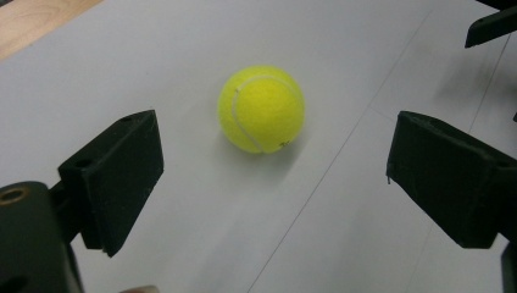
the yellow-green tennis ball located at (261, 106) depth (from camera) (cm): 17.4
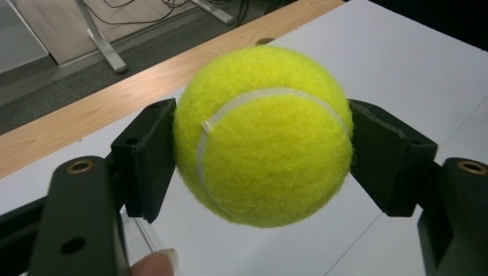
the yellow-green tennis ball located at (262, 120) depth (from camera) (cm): 7.9
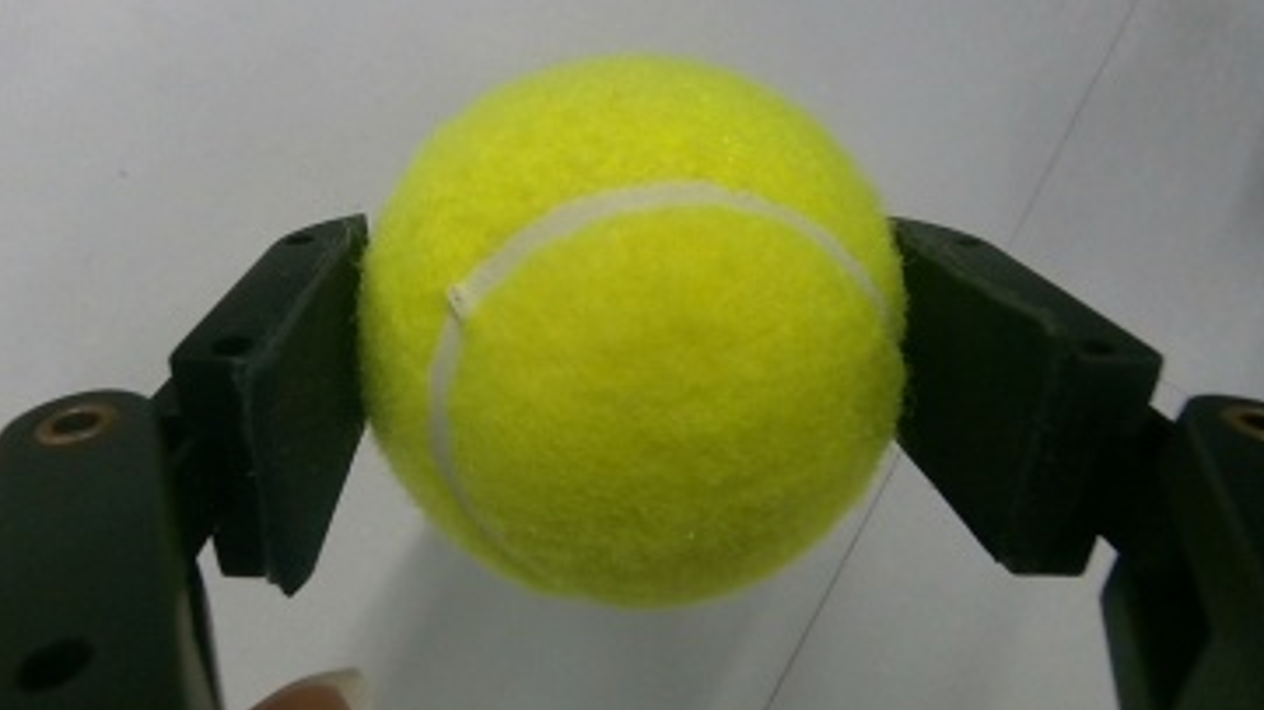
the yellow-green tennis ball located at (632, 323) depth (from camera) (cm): 8.0
